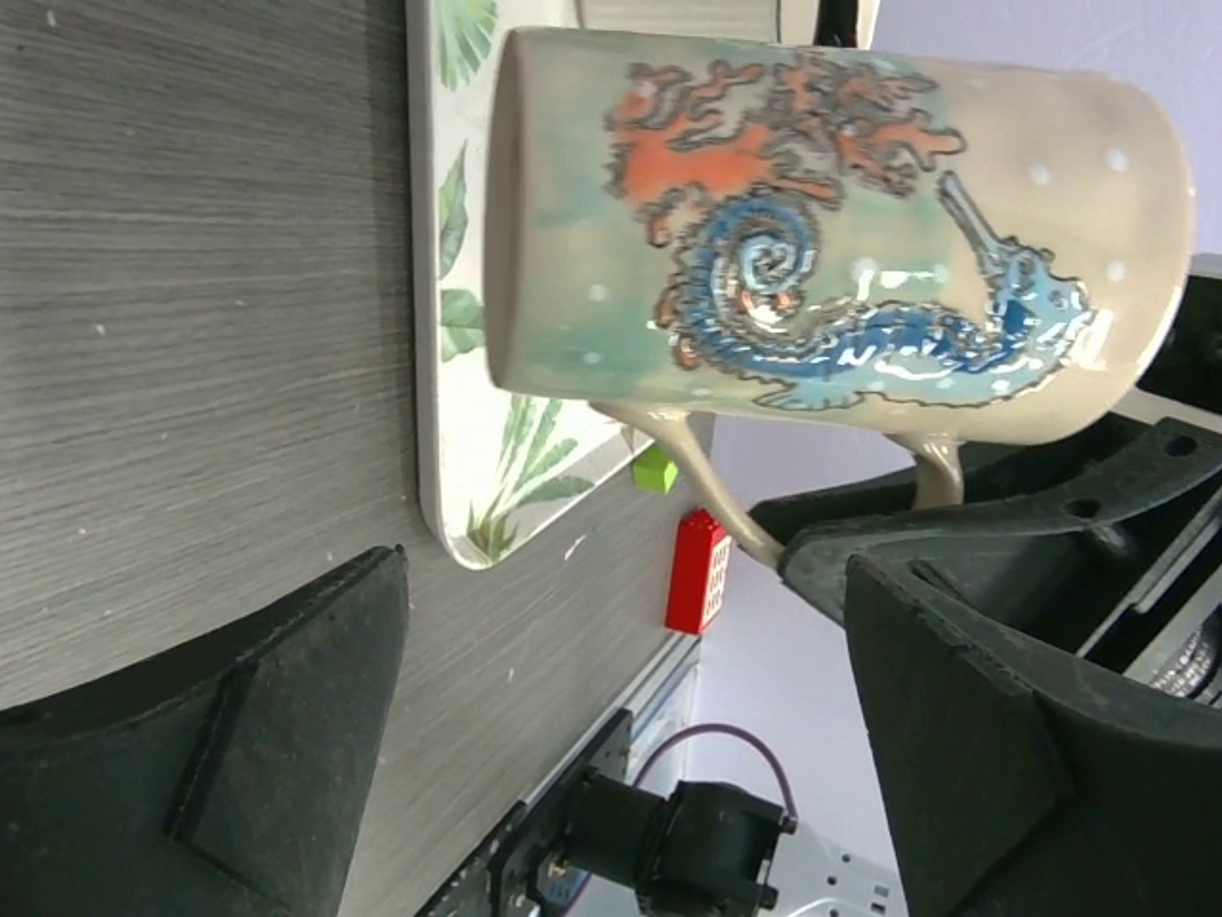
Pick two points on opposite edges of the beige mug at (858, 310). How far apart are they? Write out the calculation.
Actual size ≈ 13.4 cm
Edge pixels: (484, 281), (1163, 335)
Size in pixels = √((1163 − 484)² + (335 − 281)²) = 681 px
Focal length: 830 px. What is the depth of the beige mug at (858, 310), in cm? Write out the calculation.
Depth = focal length × actual size / size in pixels = 830 × 13.4 / 681 = 16.3 cm
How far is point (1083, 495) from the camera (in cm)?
21.3
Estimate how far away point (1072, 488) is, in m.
0.217
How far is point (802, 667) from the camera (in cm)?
82.2
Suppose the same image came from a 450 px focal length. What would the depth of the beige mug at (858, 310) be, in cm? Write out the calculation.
Depth = focal length × actual size / size in pixels = 450 × 13.4 / 681 = 8.9 cm
